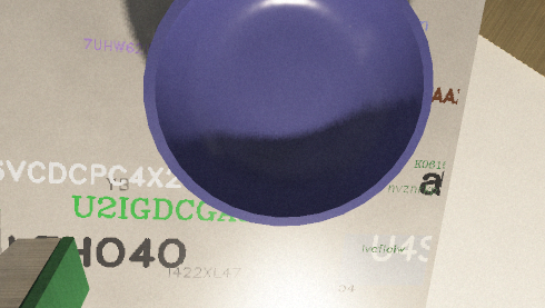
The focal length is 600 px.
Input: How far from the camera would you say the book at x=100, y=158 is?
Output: Approximately 0.20 m.
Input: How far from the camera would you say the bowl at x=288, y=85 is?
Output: Approximately 0.19 m.
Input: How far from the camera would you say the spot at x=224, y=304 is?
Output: Approximately 0.22 m.
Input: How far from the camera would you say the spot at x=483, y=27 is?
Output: Approximately 0.23 m.
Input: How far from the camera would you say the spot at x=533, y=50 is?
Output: Approximately 0.23 m.
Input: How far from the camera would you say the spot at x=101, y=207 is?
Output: Approximately 0.20 m.
